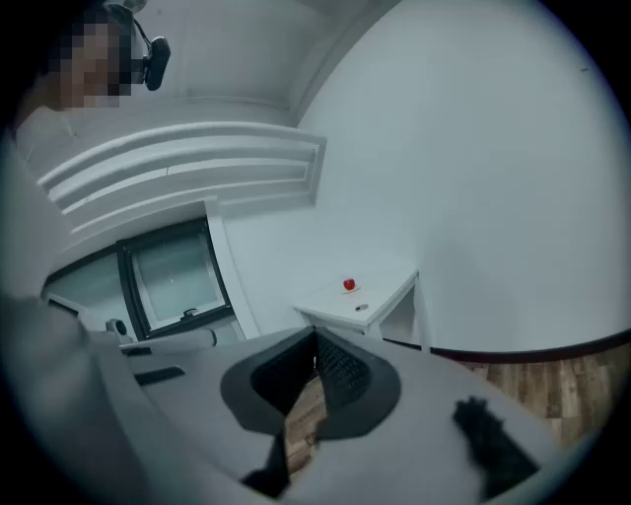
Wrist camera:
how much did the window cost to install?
i can't tell what the window cost from a photo.
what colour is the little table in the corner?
the little table is white.
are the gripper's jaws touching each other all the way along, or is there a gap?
there's a gap between them
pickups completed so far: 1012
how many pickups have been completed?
1012 pickups
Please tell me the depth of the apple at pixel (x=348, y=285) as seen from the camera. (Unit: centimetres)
96.4 cm
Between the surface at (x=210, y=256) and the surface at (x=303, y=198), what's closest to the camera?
the surface at (x=210, y=256)
